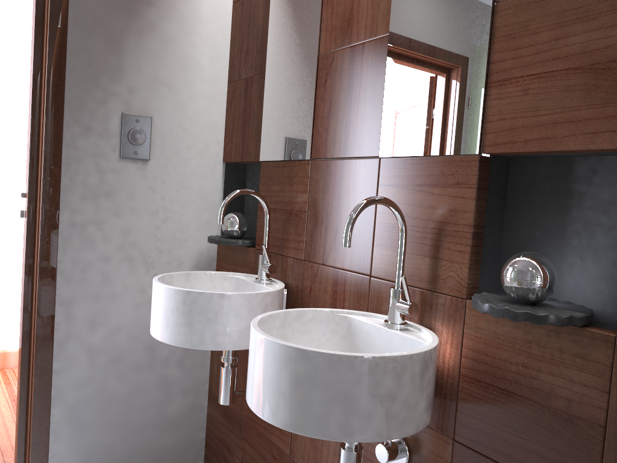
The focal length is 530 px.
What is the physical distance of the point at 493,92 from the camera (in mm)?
1134

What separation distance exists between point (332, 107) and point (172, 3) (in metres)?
0.87

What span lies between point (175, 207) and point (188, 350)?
23.1 inches

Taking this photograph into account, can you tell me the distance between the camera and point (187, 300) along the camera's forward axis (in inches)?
59.5

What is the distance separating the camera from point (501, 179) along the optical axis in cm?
122

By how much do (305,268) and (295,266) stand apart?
0.05m

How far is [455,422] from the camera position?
1192 mm

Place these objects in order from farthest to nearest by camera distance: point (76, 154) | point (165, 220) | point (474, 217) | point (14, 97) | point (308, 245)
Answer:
point (14, 97), point (165, 220), point (76, 154), point (308, 245), point (474, 217)

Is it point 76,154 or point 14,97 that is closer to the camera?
point 76,154

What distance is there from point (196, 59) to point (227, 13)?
240 mm

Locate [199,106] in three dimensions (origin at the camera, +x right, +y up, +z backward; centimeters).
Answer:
(-43, 49, -211)

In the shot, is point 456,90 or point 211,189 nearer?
point 456,90

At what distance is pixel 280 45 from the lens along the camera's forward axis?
1.83m

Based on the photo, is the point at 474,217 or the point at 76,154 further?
the point at 76,154

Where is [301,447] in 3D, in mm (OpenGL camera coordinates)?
(-22, -676, -1678)

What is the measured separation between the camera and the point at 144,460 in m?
2.11

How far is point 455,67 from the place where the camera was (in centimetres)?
121

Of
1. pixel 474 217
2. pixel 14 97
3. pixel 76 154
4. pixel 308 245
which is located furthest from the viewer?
pixel 14 97

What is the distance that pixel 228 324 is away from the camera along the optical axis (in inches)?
59.8

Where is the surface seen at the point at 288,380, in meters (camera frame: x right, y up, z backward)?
(-0.04, -0.29, -1.02)

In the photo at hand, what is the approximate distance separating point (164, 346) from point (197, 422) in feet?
1.24

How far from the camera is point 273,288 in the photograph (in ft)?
5.59

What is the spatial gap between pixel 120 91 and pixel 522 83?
142 centimetres
